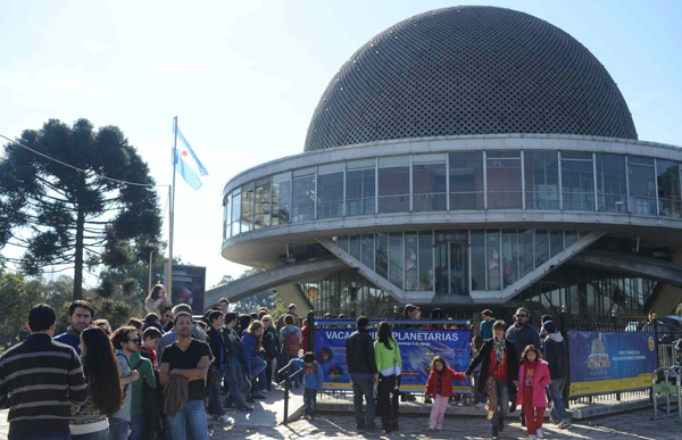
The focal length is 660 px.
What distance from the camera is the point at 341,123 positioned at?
93.5 ft

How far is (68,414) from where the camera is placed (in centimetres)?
401

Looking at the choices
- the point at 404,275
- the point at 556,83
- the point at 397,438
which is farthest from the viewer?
the point at 556,83

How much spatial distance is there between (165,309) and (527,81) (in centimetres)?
2078

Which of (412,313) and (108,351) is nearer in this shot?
(108,351)

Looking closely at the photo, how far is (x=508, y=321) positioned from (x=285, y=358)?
1439cm

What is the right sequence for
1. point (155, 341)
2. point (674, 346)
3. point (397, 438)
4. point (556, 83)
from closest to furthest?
point (155, 341)
point (397, 438)
point (674, 346)
point (556, 83)

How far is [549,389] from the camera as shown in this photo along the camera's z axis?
839 cm

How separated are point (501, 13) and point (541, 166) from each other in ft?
37.6

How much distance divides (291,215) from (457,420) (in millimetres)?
15504

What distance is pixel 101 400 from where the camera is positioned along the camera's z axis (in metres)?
4.28

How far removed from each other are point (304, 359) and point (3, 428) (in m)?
3.63

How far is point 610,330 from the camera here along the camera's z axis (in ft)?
32.5

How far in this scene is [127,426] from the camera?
5.00 m

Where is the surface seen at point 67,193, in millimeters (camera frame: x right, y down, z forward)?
(-11904, -1138, 28875)

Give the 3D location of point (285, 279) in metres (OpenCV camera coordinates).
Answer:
(-2.22, 2.38, 26.66)

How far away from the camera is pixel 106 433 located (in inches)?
174

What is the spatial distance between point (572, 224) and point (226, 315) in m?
15.1

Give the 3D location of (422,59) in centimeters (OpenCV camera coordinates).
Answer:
(336, -662, 2739)

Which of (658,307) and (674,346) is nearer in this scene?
(674,346)

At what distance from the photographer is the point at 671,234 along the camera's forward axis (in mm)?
23359

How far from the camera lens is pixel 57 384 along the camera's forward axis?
3.96 metres

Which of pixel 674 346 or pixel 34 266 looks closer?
pixel 674 346
